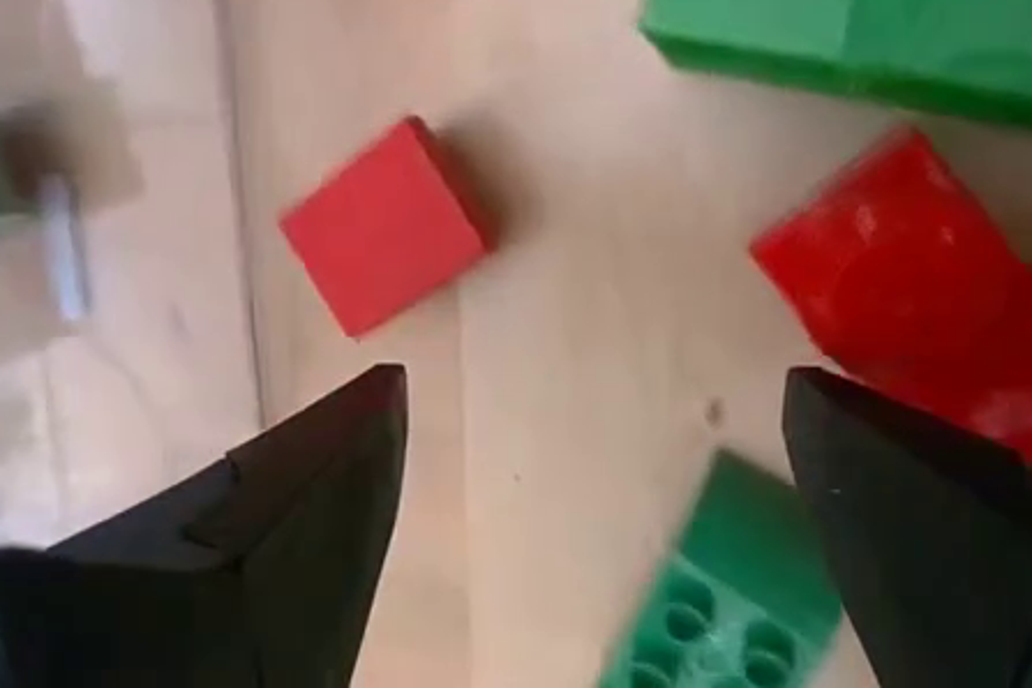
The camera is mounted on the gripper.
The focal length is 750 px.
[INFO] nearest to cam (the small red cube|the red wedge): the red wedge
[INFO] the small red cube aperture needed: 3.9 centimetres
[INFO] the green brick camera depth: 9.6 centimetres
